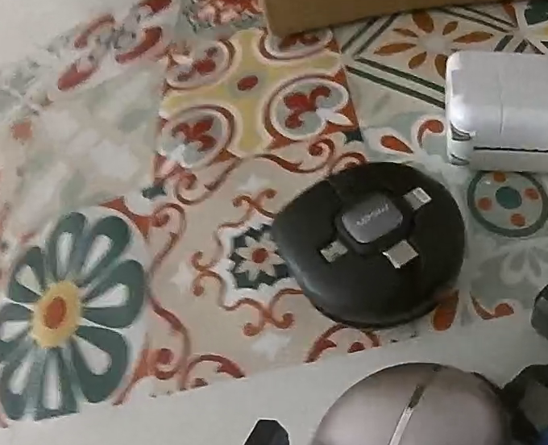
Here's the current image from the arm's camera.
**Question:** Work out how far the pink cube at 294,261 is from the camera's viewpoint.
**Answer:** not visible

**Question:** please estimate depth for the white charger cube at 504,111
**Answer:** 0.148 m

